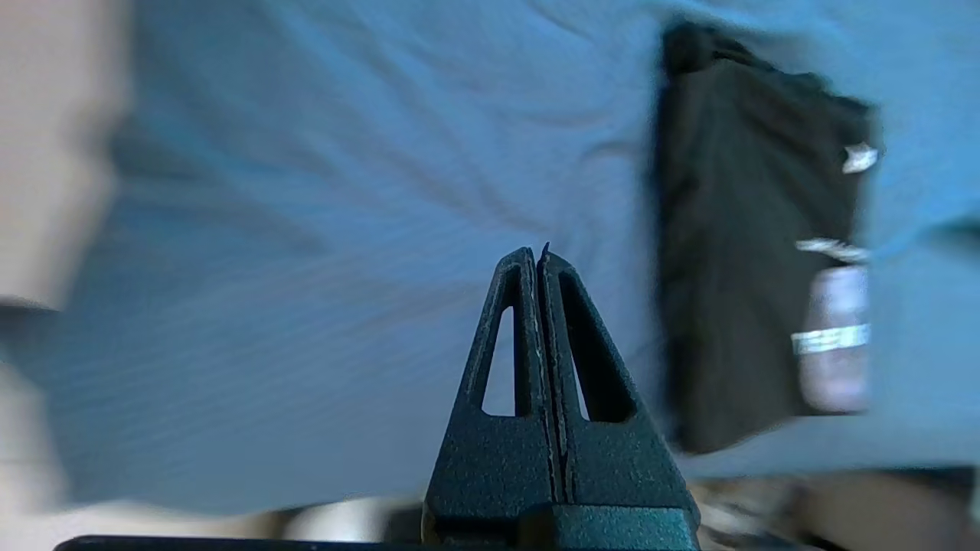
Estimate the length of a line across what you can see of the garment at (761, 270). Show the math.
Physical span ≈ 29.9 cm
Endpoints: (753, 435), (772, 65)
Span in pixels = √((772 − 753)² + (435 − 65)²) = 370 px
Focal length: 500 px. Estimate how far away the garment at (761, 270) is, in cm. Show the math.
Depth = focal length × physical span ÷ span in pixels = 500 × 29.9 ÷ 370 = 40.4 cm
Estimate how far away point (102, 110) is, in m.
0.227
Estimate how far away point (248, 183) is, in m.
0.242
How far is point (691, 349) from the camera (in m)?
0.377
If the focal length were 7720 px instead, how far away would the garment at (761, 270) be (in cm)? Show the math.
Depth = focal length × physical span ÷ span in pixels = 7720 × 29.9 ÷ 370 = 623.9 cm
